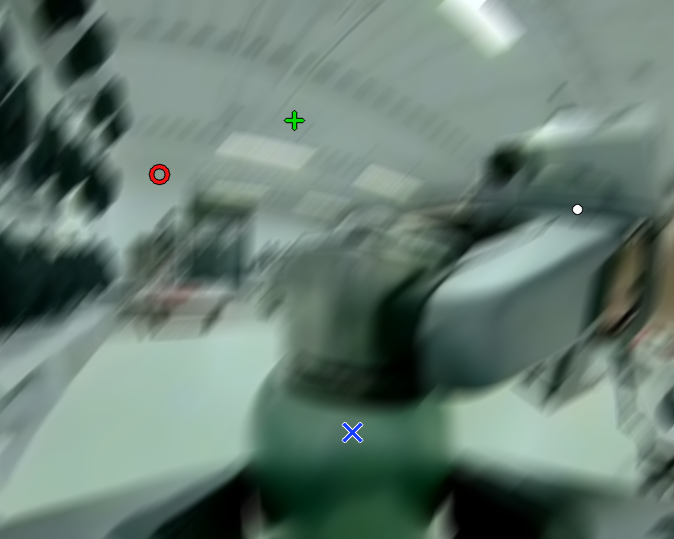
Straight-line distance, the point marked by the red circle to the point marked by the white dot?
5.69 m
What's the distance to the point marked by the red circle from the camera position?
4.36 m
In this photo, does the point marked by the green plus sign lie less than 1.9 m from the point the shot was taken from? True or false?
False
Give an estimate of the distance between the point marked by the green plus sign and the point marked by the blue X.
4.07 m
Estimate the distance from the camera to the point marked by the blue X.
0.05 m
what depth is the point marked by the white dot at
0.08 m
